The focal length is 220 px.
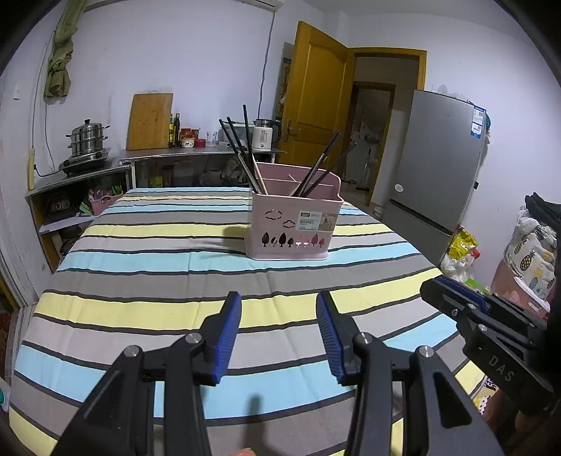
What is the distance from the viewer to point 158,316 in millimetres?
215

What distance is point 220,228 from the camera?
41.5 centimetres

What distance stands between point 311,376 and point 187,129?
1719 mm

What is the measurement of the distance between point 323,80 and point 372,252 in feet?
6.030

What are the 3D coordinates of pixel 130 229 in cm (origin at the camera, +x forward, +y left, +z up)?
(35.8, 29.3, 2.3)

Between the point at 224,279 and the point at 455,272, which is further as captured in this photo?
the point at 455,272

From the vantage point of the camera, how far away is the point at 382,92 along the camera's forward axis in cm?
246.3

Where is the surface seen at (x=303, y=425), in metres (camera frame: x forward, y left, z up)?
(0.137, -0.023, -0.162)

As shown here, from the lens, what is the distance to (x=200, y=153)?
117.4 centimetres

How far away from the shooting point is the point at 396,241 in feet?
1.511

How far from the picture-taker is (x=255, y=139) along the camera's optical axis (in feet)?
4.669

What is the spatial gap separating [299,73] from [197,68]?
2.687 feet

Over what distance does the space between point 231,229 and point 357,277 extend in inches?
9.86

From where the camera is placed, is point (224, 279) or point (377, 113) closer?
point (224, 279)

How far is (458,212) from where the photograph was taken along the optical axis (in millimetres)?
882

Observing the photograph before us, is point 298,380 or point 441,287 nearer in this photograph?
point 441,287

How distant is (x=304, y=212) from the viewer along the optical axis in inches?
12.72

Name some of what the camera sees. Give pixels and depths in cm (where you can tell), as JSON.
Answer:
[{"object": "steamer pot", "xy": [87, 140]}, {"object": "striped tablecloth", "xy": [157, 280], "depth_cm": 26.5}, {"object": "steel counter", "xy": [196, 152], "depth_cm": 117.7}, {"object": "kettle", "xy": [264, 135], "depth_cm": 139.5}, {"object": "grey fridge", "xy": [434, 168], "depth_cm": 93.8}, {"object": "yellow door", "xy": [316, 94], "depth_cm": 155.9}]
